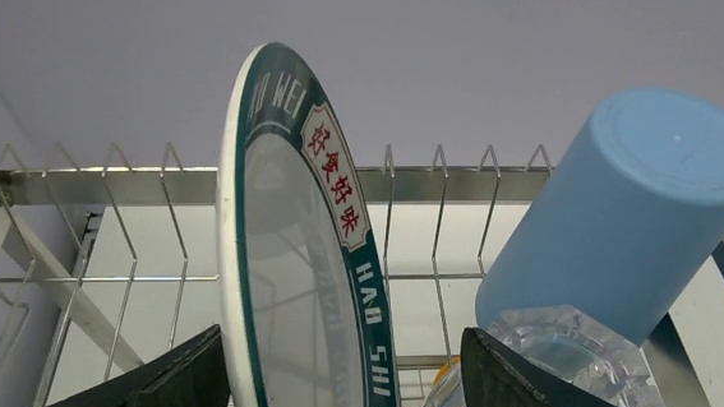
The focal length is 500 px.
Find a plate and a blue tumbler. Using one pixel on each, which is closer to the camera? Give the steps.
Plate: pixel (305, 305), depth ≈ 19.2 cm
Blue tumbler: pixel (659, 171), depth ≈ 16.5 cm
Comparison: 16.5 < 19.2
Answer: blue tumbler
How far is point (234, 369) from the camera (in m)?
0.098
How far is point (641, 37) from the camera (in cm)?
55.6
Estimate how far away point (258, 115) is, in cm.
15.0
